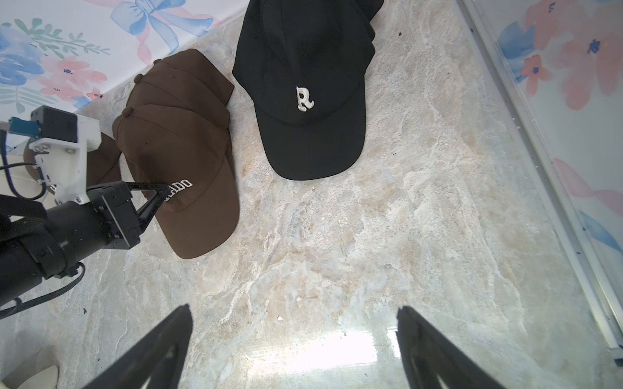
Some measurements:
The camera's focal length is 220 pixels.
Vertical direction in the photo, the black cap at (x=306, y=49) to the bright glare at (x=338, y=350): down.
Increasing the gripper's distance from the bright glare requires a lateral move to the left.
